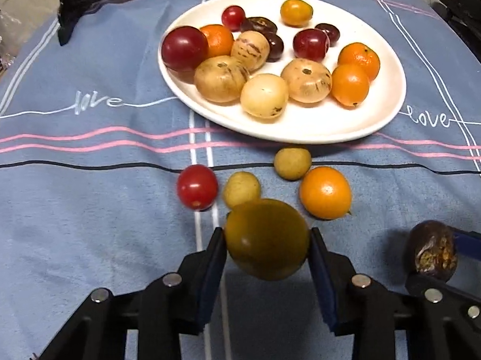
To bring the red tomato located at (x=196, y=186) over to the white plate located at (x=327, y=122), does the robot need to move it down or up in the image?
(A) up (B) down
(A) up
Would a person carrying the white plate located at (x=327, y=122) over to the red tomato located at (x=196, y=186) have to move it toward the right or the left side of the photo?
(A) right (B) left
(B) left
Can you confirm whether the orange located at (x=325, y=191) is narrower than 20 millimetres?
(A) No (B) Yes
(A) No
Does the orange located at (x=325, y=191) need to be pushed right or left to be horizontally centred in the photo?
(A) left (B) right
(A) left
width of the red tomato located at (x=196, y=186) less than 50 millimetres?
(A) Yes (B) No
(A) Yes
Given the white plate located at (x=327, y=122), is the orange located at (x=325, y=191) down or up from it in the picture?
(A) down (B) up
(A) down
